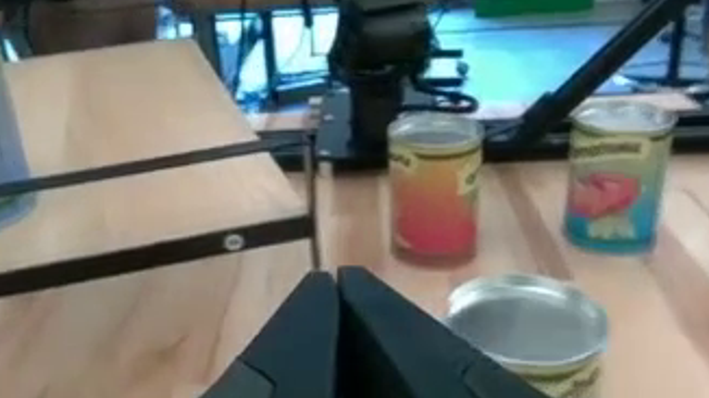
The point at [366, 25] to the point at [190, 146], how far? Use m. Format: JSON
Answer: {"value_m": 0.310}
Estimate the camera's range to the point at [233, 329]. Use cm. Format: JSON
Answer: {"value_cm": 47.2}
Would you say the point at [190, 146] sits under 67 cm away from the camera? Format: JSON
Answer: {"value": true}
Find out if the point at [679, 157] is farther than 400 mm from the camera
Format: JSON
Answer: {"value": true}
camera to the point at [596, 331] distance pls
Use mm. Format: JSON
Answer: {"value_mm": 306}
